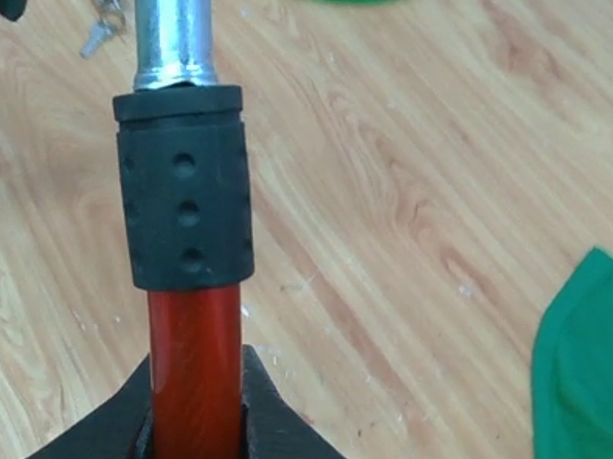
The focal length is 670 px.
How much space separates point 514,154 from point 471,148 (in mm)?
35

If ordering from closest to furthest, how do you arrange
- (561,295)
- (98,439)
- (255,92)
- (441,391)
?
1. (98,439)
2. (441,391)
3. (561,295)
4. (255,92)

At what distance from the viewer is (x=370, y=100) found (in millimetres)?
541

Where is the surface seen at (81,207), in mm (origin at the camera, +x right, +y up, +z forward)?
(-151, 15, 437)

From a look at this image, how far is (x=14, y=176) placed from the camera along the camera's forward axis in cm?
43.9

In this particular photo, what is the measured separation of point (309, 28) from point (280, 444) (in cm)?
52.3

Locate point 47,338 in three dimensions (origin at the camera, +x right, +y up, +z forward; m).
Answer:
(-0.156, -0.066, 0.384)

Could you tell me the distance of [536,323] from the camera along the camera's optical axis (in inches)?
18.15

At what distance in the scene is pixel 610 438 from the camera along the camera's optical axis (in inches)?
15.68

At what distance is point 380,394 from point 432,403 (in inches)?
1.27

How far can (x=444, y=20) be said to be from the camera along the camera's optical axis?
23.98 inches

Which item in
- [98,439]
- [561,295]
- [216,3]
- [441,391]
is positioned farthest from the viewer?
[216,3]

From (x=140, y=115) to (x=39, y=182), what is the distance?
38.6cm

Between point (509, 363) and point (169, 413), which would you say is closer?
point (169, 413)

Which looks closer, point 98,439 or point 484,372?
point 98,439

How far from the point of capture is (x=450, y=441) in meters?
0.404

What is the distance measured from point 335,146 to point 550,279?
178 mm

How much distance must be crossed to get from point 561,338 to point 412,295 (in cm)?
10.0

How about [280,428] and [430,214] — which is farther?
[430,214]

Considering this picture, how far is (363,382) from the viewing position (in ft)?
1.351

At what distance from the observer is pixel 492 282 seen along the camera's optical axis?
0.471 metres

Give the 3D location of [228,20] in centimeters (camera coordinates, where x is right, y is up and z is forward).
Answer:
(-6.5, 17.1, 55.8)

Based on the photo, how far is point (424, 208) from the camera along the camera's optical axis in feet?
1.620
